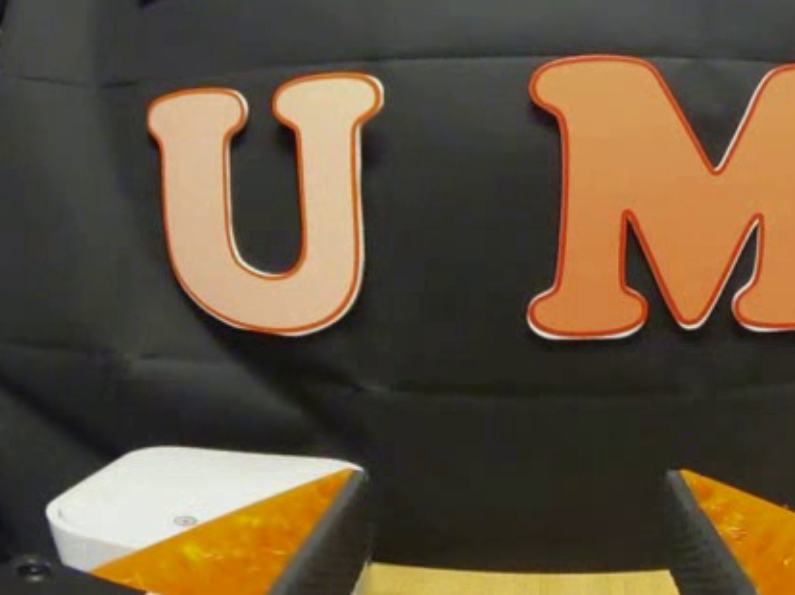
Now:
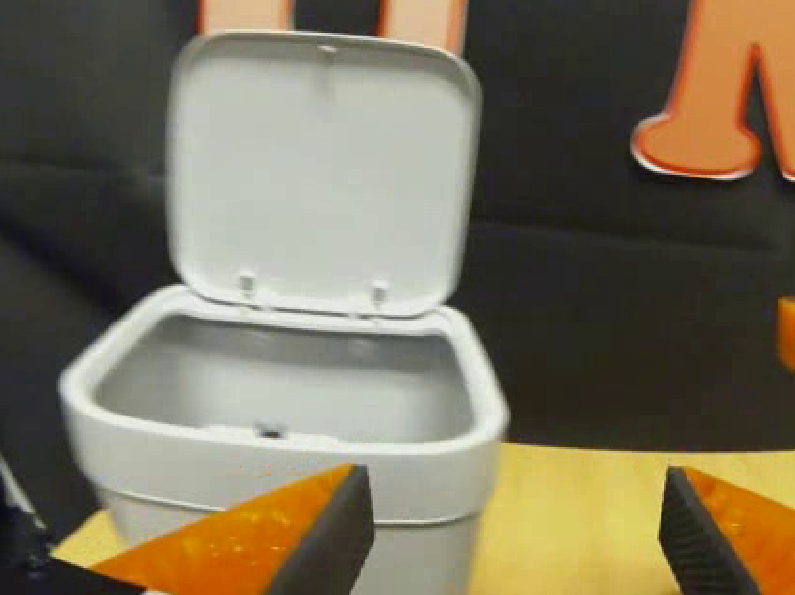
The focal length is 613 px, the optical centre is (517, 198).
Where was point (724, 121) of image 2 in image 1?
[610, 286]
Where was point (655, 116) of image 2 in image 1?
[544, 290]
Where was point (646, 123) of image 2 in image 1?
[536, 298]
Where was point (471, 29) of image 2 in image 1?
[369, 237]
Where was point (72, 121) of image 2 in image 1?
[69, 312]
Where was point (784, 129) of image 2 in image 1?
[670, 283]
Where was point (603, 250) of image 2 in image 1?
[521, 409]
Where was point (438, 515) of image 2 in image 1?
out of view
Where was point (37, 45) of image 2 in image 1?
[34, 246]
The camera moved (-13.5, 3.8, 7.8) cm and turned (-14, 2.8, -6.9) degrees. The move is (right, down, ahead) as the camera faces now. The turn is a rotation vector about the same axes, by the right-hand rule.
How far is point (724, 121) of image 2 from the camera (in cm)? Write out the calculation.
Same point in image 1: (610, 286)
Lens distortion: too large to triangulate
Depth ≈ 55.3 cm
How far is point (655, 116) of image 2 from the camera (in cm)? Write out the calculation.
Same point in image 1: (544, 290)
Lens distortion: too large to triangulate
Depth ≈ 55.9 cm
